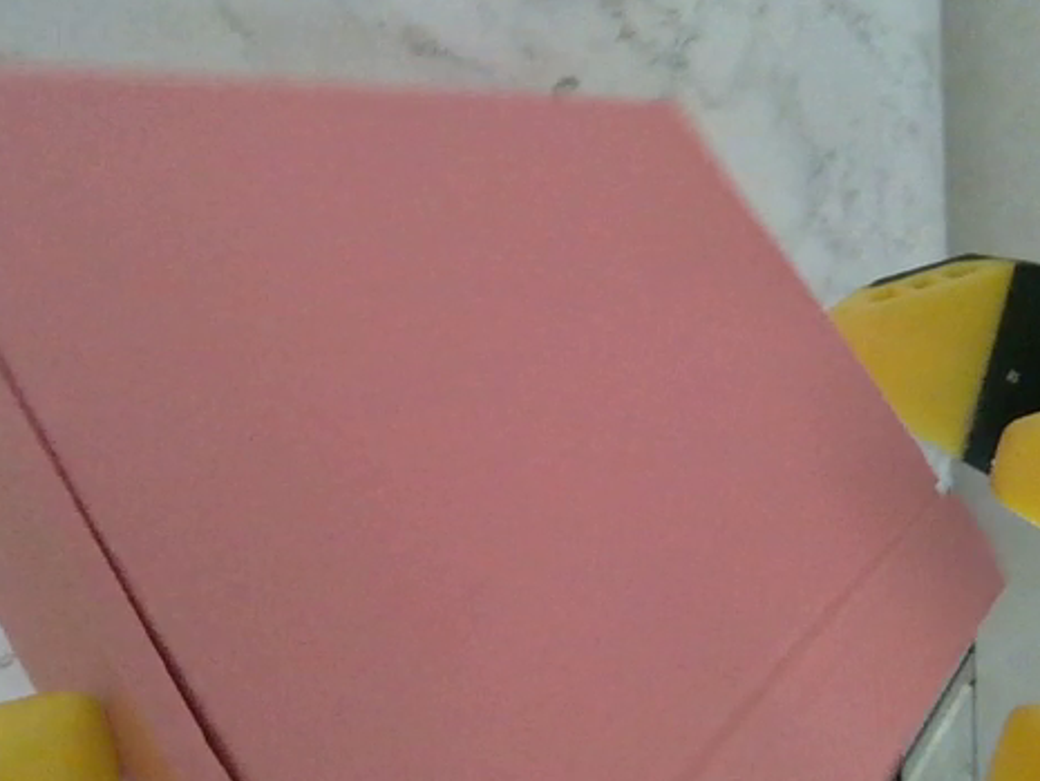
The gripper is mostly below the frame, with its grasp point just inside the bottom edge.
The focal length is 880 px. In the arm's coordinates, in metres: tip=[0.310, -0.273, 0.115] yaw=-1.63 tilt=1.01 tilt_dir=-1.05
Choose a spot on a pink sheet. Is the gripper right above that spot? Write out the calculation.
Pink sheet: pixel (495, 560)
Where the gripper would land: (488, 728)
Error right in the picture ≈ 0.011 m
Error up in the picture ≈ 0.018 m
Picture right, in the arm's axes = (cos(yaw), sin(yaw)) = (cos(-1.63), sin(-1.63)) = (-0.059, -0.998)
Picture up, in the arm's axes = (-sin(yaw), cos(yaw)) = (0.998, -0.059)
Move = error right * picture right + error up * picture up = 0.011 * (-0.059, -0.998) + 0.018 * (0.998, -0.059) = (0.017, -0.012) m
New position = tip + move = (0.310, -0.273) + (0.017, -0.012) = (0.327, -0.285) m
Distance to move = sqrt(0.017^2 + (-0.012)^2) = 0.021 m
Lined up (within 0.02 m)? 0.021 >= 0.02, so no
